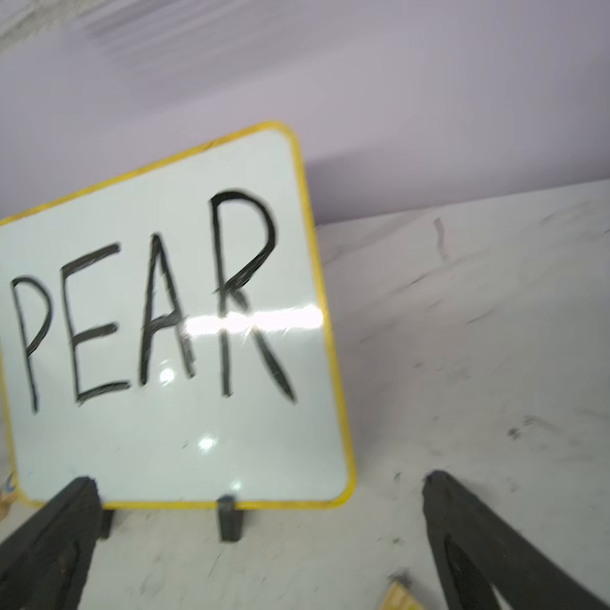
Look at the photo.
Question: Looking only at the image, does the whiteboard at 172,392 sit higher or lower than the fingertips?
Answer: higher

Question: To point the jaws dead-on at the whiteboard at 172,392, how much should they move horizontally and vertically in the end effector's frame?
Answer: 7.5 centimeters to the left; 11.4 centimeters down

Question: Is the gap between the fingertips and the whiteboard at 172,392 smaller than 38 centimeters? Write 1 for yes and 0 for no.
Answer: 1

